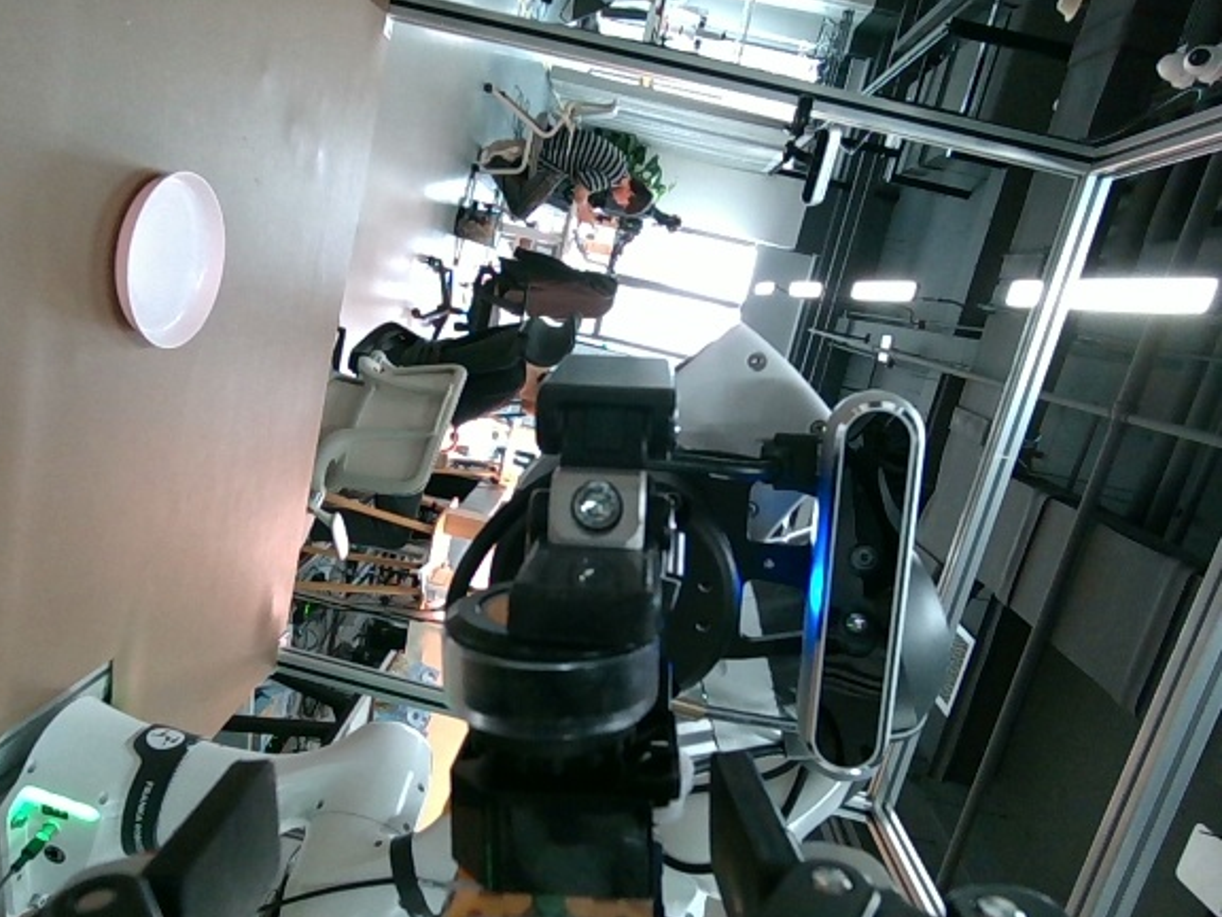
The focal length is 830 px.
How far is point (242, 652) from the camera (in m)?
1.386
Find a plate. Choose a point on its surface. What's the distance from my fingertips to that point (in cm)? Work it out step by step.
Where the fingertips would meet: pixel (498, 778), depth: about 16.4 cm
Plate: pixel (168, 257), depth: about 86.2 cm
Ahead = object depth - fingertip depth = 86.2 - 16.4 = 69.8 cm
Right of the fingertips: about -39.1 cm
Down from the fingertips: about -28.3 cm
Total distance = sqrt(ahead^2 + right^2 + down^2) = sqrt(69.8^2 + (-39.1)^2 + (-28.3)^2) = 84.9 cm
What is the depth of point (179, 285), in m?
0.897
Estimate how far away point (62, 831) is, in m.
0.817
